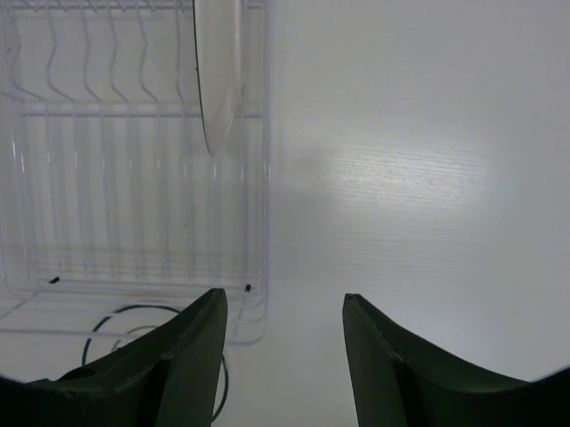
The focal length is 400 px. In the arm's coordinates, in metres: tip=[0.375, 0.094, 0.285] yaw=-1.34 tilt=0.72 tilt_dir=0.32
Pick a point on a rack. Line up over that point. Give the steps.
Rack: at (112, 198)
Spot straight below the gripper: (303, 225)
Error right in the picture ≈ -0.219 m
Error up in the picture ≈ 0.032 m
Picture right, in the arm's axes = (cos(yaw), sin(yaw)) = (cos(-1.34), sin(-1.34)) = (0.229, -0.973)
Picture up, in the arm's axes = (-sin(yaw), cos(yaw)) = (0.973, 0.229)
Move = error right × picture right + error up × picture up = -0.219 × (0.229, -0.973) + 0.032 × (0.973, 0.229) = (-0.019, 0.220) m
New position = tip + move = (0.375, 0.094) + (-0.019, 0.220) = (0.356, 0.314) m
Length of the move = √((-0.019)² + 0.220²) = 0.221 m
Lined up before moving (within 0.02 m)? 0.221 ≥ 0.02, so no
